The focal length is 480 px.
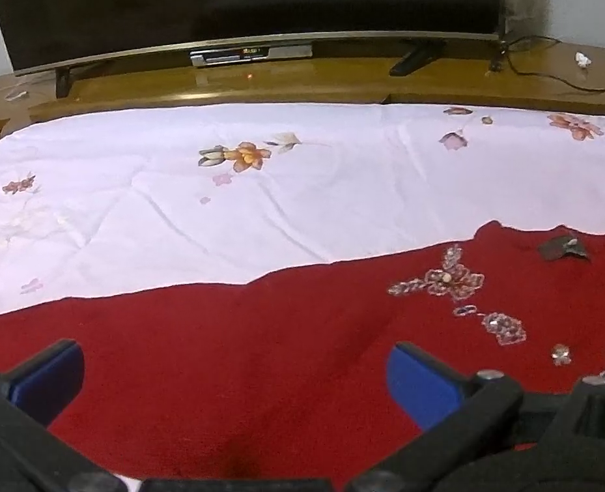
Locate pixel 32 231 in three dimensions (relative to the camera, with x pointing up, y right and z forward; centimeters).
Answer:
(1.2, -24.8, 39.9)

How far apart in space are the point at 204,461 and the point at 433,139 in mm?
397

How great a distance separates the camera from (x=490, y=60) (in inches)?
35.92

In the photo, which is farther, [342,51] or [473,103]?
[342,51]

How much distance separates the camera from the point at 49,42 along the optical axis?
40.08 inches

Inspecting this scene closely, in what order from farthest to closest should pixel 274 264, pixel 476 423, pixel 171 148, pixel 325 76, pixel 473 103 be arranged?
pixel 325 76
pixel 473 103
pixel 171 148
pixel 274 264
pixel 476 423

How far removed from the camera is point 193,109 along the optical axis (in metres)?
0.590

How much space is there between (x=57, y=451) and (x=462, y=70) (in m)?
0.969

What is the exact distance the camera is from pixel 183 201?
16.80 inches

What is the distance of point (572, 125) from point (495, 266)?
30.2cm

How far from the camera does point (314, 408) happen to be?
0.806ft

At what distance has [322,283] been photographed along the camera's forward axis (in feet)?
1.064

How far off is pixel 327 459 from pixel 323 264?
0.151 m

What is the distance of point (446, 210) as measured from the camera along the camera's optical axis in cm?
39.4

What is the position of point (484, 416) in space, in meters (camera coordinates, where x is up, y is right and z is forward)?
(-0.030, 0.033, 0.078)

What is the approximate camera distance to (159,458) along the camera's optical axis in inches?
8.97

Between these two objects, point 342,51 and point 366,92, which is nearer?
point 366,92

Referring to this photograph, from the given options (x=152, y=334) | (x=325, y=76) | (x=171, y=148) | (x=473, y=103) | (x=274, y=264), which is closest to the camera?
(x=152, y=334)

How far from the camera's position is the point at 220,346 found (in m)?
0.289

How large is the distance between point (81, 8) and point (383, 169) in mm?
910

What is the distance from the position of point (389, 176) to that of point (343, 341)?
0.206 m

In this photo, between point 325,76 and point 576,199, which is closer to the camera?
point 576,199

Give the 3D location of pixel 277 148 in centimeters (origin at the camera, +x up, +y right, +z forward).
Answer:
(10.0, -2.5, 49.3)
